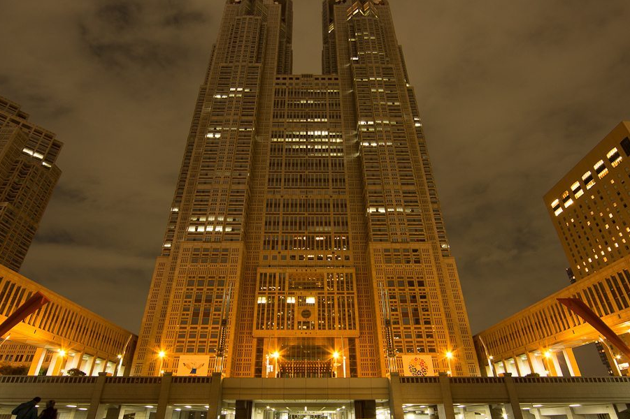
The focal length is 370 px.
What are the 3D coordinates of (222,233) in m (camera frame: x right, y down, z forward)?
(-19.54, 5.28, 77.92)

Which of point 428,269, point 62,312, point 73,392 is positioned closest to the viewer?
point 73,392

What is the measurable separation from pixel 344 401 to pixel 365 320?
113ft

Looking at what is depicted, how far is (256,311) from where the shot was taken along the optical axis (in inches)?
2823

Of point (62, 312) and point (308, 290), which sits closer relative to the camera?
point (62, 312)

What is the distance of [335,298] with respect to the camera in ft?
242

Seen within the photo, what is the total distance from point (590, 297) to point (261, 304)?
177 feet

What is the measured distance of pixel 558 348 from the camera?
2546 inches

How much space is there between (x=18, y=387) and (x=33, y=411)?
127 ft

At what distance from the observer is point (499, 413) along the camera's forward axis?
127 feet

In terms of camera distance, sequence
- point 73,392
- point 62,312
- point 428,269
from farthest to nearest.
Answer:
point 428,269 → point 62,312 → point 73,392

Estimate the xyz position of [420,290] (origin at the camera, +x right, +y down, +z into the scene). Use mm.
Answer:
(20313, 15805, 72176)

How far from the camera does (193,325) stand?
2627 inches

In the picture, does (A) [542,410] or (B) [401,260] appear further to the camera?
(B) [401,260]

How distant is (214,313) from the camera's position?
67.9 metres

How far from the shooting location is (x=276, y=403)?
44.0m

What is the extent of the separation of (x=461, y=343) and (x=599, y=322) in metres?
30.5

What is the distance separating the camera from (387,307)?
5140cm

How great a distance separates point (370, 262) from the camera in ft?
255

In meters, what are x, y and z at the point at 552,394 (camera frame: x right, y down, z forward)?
(24.04, 18.90, 37.97)

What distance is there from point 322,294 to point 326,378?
32.0 metres

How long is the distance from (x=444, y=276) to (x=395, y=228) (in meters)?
14.4
